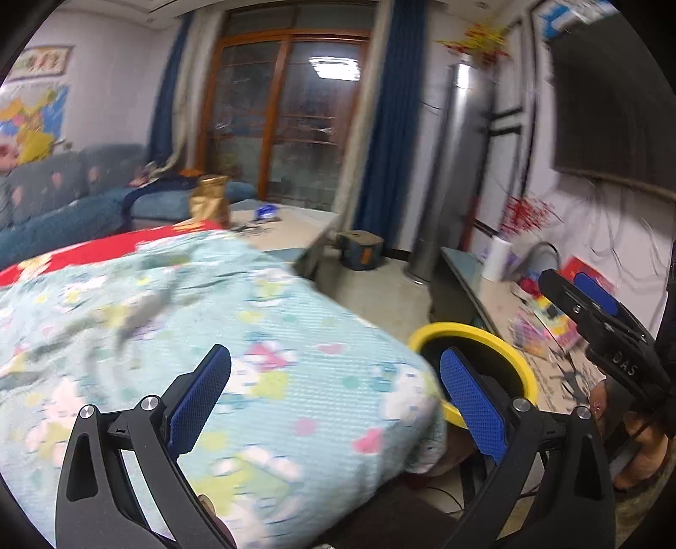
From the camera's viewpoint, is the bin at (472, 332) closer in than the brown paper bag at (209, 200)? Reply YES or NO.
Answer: YES
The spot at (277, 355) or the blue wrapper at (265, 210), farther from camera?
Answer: the blue wrapper at (265, 210)
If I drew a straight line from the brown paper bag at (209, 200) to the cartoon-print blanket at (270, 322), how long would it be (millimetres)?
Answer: about 880 millimetres
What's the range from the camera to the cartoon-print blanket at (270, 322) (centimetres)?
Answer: about 33.4 centimetres
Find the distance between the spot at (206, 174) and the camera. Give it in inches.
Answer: about 96.9 inches
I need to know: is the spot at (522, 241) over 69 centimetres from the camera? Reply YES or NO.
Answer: YES
